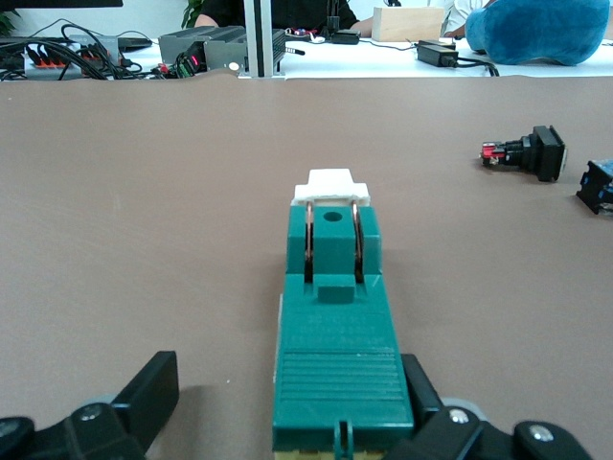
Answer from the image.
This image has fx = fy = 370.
For this image, determine the depth of the switch at (334,356). I need it in mm.
128 mm
What's the camera's distance to pixel (304,160), in mm?
344 mm
Please report the distance between the lens and pixel (261,134). I need it in mm.
404 mm
What is the true 3D distance from the switch at (334,356) to pixel (163,131), in mm?
366 mm
Can you tell how far pixel (423,86) is from the camera, in mm?
595 mm
Now determine: pixel (412,185) or pixel (160,132), which is farther from the camera?
Pixel (160,132)
Camera-to-pixel (330,414) range, in mm?
111 mm
